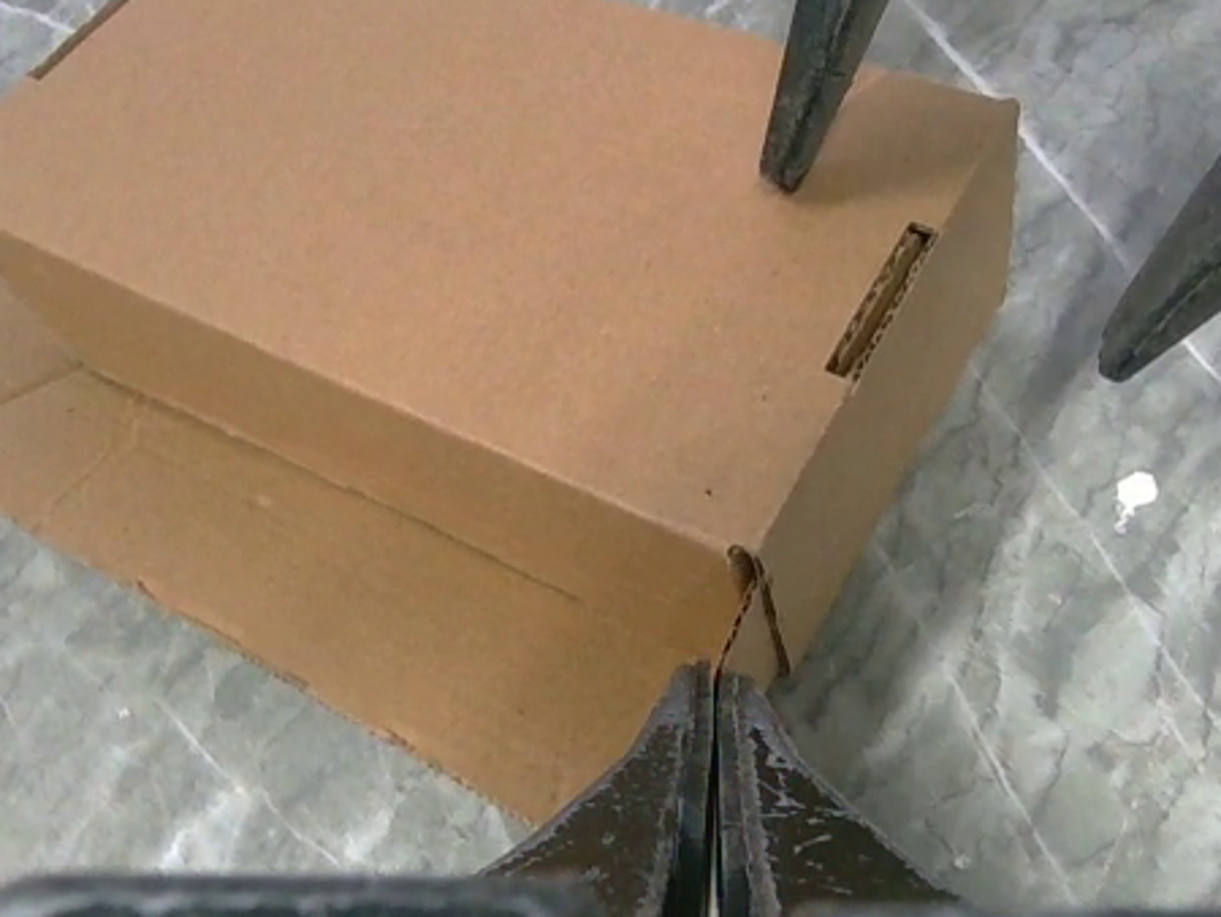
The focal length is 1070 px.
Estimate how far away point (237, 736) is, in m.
0.200
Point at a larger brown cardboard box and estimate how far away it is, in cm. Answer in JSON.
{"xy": [421, 345], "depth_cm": 16.2}
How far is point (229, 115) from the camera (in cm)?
19.1
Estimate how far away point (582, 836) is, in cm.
9.1
